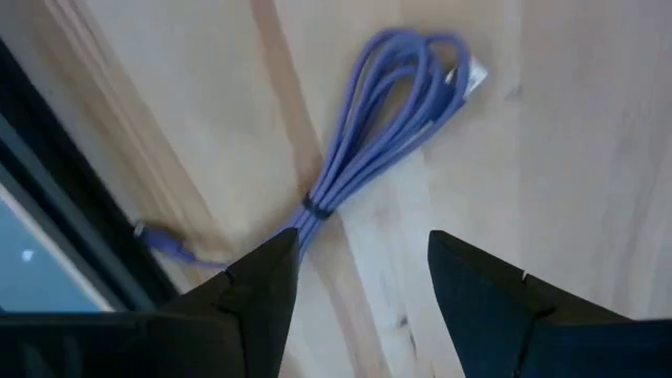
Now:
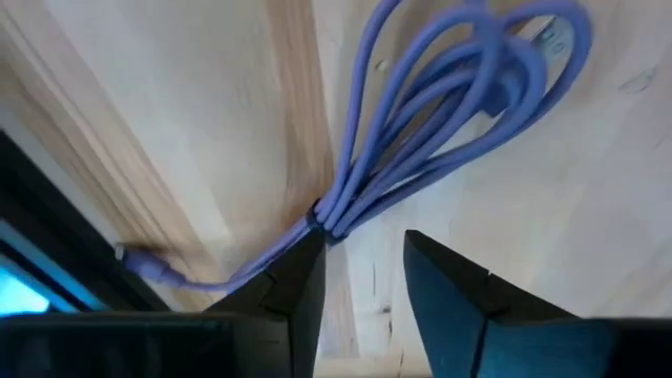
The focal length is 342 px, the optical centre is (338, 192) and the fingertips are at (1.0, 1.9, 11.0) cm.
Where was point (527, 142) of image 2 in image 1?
[457, 144]
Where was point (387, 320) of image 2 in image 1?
[408, 335]
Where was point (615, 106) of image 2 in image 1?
[508, 114]
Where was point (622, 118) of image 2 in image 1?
[516, 120]
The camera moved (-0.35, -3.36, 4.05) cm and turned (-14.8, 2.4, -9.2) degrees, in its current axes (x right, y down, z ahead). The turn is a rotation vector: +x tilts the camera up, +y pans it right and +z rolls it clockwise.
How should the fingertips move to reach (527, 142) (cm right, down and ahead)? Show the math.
In image 1: (457, 144)
Lens distortion: small
Corrected for the turn = (457, 144) rotated by (14.8, -2.4, 9.2) degrees = (462, 70)
Disparity in y = 70 - 142 = -72 px
Pixels from centre = 70 - 192 = -122 px
Depth = (focal length · move down - pixels from centre · move ahead) / disparity = (342 · (-3.36) - (-122) · 4.05) / (-72) = (-1149.12 - (-494.1)) / (-72) = -655.02 / (-72) = 9.1 cm
Right of the camera = (x - centre x) · depth / focal length = (527 - 338) · 9.1 / 342 = 5.0 cm
Down from the camera = (y - centre y) · depth / focal length = (142 - 192) · 9.1 / 342 = -1.3 cm
From the fingertips = (right, down, depth) - fingertips = (5.0, -1.3, 9.1) - (1.0, 1.9, 11.0) = (4.0, -3.2, -1.9) cm
Between the fingers? no
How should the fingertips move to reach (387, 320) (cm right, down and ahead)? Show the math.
In image 1: (408, 335)
Lens distortion: small
Corrected for the turn = (408, 335) rotated by (14.8, -2.4, 9.2) degrees = (374, 246)
Disparity in y = 246 - 320 = -74 px
Pixels from centre = 246 - 192 = 54 px
Depth = (focal length · move down - pixels from centre · move ahead) / disparity = (342 · (-3.36) - 54 · 4.05) / (-74) = (-1149.12 - 218.7) / (-74) = -1367.82 / (-74) = 18.5 cm
Right of the camera = (x - centre x) · depth / focal length = (387 - 338) · 18.5 / 342 = 2.7 cm
Down from the camera = (y - centre y) · depth / focal length = (320 - 192) · 18.5 / 342 = 6.9 cm
From the fingertips = (right, down, depth) - fingertips = (2.7, 6.9, 18.5) - (1.0, 1.9, 11.0) = (1.7, 5.0, 7.5) cm
Between the fingers? no
